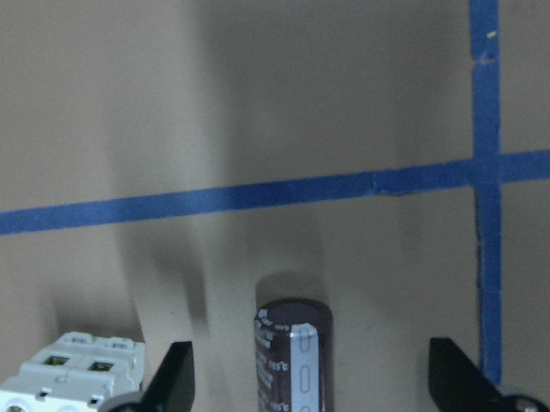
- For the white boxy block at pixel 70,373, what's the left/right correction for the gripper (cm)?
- 8.9 centimetres left.
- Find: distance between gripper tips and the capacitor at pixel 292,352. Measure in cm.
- 2.2 centimetres.
